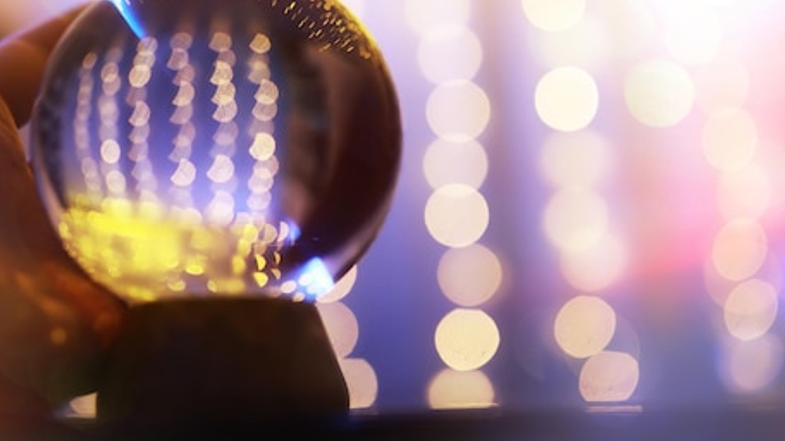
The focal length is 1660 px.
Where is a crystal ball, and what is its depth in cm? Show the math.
Pixel: (216, 133)
Edge pixels: (30, 136), (398, 133)
Size in the image = √((398 − 30)² + (136 − 133)²) = 368 px
Actual size ≈ 8.0 cm
Distance from the camera = focal length × actual size / size in the image = 1660 × 8.0 / 368 = 36.1 cm
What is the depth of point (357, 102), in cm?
35.9
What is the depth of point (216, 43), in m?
0.36
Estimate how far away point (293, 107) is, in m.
0.35
